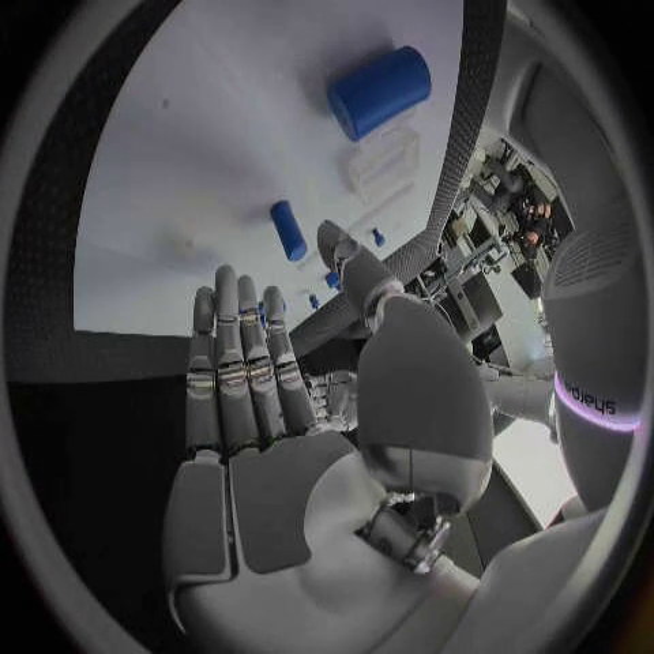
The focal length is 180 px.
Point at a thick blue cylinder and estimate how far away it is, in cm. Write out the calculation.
Location: (289, 232)
Endpoints: (277, 202), (299, 259)
Apparent size = √((299 - 277)² + (259 - 202)²) = 61 px
Physical size ≈ 4.1 cm
Distance from the camera = focal length × physical size / apparent size = 180 × 4.1 / 61 = 12.1 cm
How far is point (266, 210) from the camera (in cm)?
12.8
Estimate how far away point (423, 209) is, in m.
0.252
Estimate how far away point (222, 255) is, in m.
0.140
